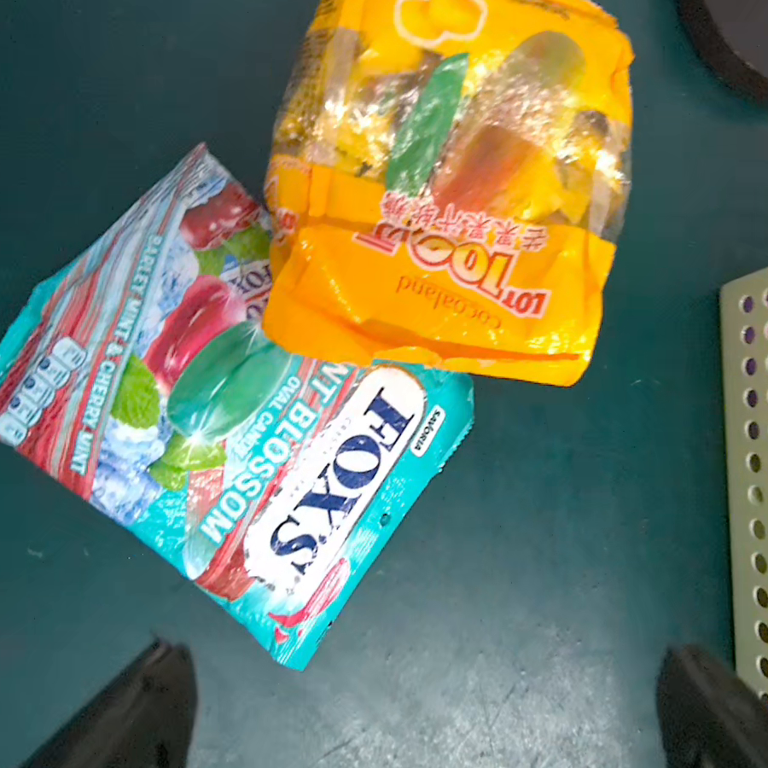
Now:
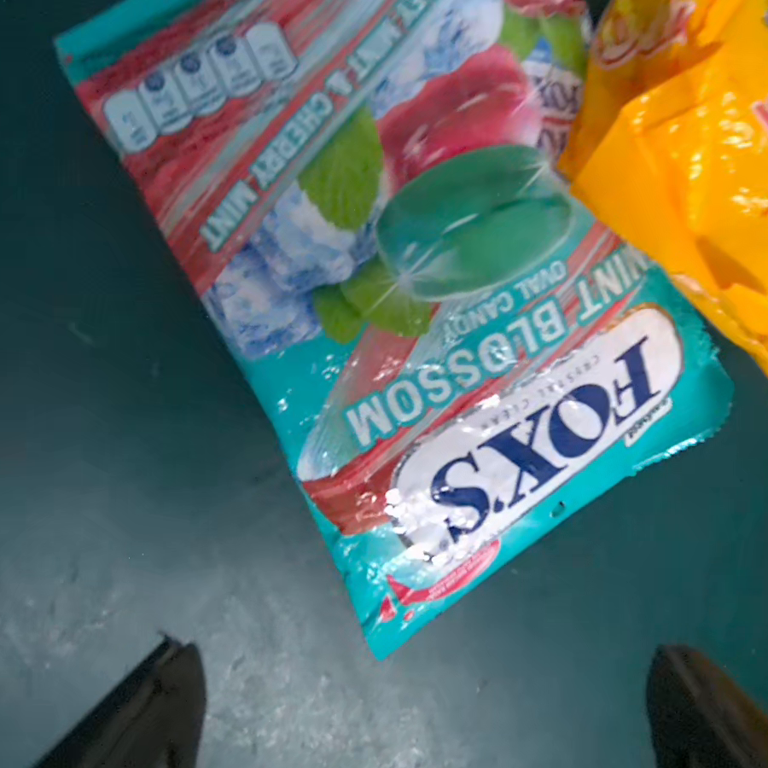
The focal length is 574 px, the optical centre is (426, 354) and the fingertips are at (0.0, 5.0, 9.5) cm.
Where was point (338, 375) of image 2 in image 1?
[185, 509]
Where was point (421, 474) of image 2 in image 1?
[261, 543]
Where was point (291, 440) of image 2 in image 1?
[174, 559]
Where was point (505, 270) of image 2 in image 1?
[259, 399]
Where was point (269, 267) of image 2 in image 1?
[116, 469]
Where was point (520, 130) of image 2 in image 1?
[234, 315]
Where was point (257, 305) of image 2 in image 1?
[119, 492]
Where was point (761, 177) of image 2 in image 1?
[381, 272]
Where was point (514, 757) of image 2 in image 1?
[438, 696]
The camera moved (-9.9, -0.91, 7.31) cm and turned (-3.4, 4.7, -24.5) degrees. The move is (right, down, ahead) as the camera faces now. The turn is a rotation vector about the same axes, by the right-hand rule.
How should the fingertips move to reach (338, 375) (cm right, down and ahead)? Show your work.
Match in image 1: (185, 509)
Lens distortion: small
Without the rotation = (185, 509) rotated by (3.4, -4.7, 24.5) degrees = (94, 353)
Disparity in x = 94 - 338 = -244 px
Pixels from centre = 94 - 426 = -332 px
Depth = (focal length * move right - pixels from centre * move ahead) / disparity = (574 * (-9.9) - (-332) * 7.31) / (-244) = (-5682.6 - (-2426.92)) / (-244) = -3255.68 / (-244) = 13.3 cm
Right of the camera = (x - centre x) * depth / focal length = (338 - 426) * 13.3 / 574 = -2.0 cm
Down from the camera = (y - centre y) * depth / focal length = (375 - 354) * 13.3 / 574 = 0.5 cm
From the fingertips = (right, down, depth) - fingertips = (-2.0, 0.5, 13.3) - (0.0, 5.0, 9.5) = (-2.0, -4.5, 3.8) cm
Between the fingers? no
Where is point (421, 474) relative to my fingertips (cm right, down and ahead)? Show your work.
Match in image 1: (261, 543)
Lens distortion: small
Without the rotation = (261, 543) rotated by (3.4, -4.7, 24.5) degrees = (154, 416)
Disparity in x = 154 - 421 = -267 px
Pixels from centre = 154 - 426 = -272 px
Depth = (focal length * move right - pixels from centre * move ahead) / disparity = (574 * (-9.9) - (-272) * 7.31) / (-267) = (-5682.6 - (-1988.32)) / (-267) = -3694.28 / (-267) = 13.8 cm
Right of the camera ~ -0.1 cm
Down from the camera ~ 2.7 cm
From the fingertips = (right, down, depth) - fingertips = (-0.1, 2.7, 13.8) - (0.0, 5.0, 9.5) = (-0.1, -2.3, 4.3) cm
Between the fingers? no
